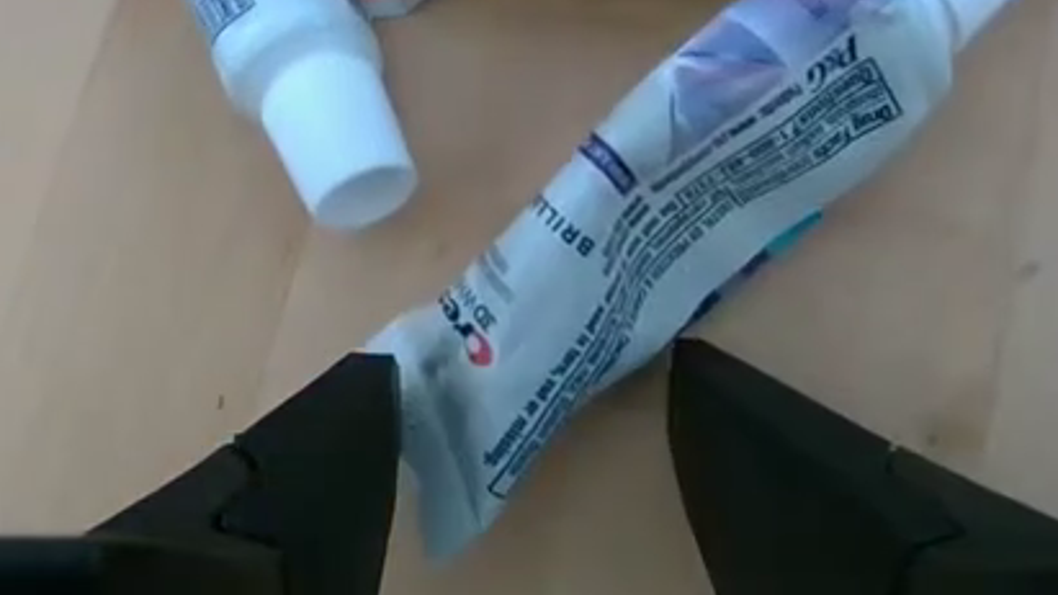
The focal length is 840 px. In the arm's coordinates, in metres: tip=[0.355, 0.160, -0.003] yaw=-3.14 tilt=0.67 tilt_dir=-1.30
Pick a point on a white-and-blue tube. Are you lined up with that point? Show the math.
White-and-blue tube: at (706, 189)
Spot straight below the gripper: (531, 368)
Gap right in the image ≈ 0.023 m
Gap up in the image ≈ 0.018 m
Image right, in the arm's axes = (cos(yaw), sin(yaw)) = (cos(-3.14), sin(-3.14)) = (-1.000, -0.002)
Image up, in the arm's axes = (-sin(yaw), cos(yaw)) = (0.002, -1.000)
Move = gap right × image right + gap up × image up = 0.023 × (-1.000, -0.002) + 0.018 × (0.002, -1.000) = (-0.023, -0.018) m
Target = tip + move = (0.355, 0.160) + (-0.023, -0.018) = (0.332, 0.142) m
Distance to move = √((-0.023)² + (-0.018)²) = 0.029 m
Lined up (within 0.02 m)? 0.029 ≥ 0.02, so no
